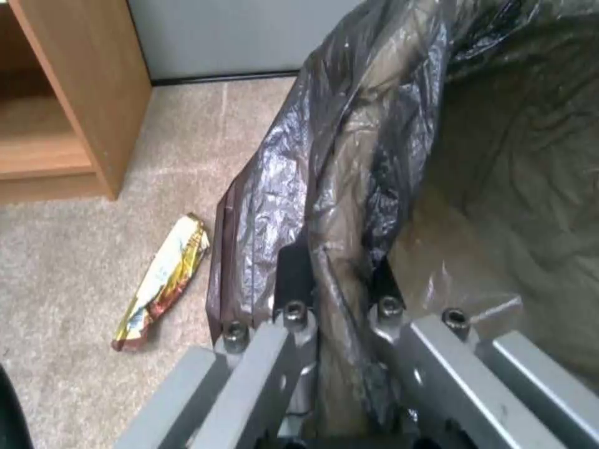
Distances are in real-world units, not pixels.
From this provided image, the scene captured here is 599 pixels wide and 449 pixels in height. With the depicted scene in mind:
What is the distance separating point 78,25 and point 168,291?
381mm

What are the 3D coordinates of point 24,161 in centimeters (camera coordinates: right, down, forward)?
(-52.5, -9.8, 58.5)

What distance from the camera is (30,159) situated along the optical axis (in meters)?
0.58

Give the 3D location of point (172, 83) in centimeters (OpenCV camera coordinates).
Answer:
(-34.0, -29.7, 83.2)

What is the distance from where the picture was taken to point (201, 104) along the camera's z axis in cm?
78.4

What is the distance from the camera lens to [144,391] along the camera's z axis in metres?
0.44

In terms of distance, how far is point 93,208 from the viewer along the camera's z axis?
618mm

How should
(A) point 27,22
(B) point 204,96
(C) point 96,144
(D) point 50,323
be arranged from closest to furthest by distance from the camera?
(A) point 27,22
(D) point 50,323
(C) point 96,144
(B) point 204,96

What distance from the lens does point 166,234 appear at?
582mm

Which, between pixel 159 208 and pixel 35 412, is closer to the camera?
pixel 35 412

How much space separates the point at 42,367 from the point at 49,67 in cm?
34.2

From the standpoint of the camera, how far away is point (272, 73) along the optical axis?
2.783 feet

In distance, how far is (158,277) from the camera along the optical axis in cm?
49.5

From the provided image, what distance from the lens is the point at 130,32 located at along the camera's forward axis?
704 mm

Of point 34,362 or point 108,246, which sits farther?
point 108,246

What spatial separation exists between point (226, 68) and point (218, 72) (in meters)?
0.03

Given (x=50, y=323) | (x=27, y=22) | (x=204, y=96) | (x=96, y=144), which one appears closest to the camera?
(x=27, y=22)

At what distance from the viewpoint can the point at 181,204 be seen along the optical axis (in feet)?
2.02

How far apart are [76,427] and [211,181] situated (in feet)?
1.25

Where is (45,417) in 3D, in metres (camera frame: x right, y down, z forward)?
(-0.350, 0.197, 0.425)

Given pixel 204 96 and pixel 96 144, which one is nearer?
pixel 96 144

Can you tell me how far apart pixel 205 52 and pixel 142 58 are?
0.15m

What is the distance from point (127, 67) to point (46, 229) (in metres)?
0.31
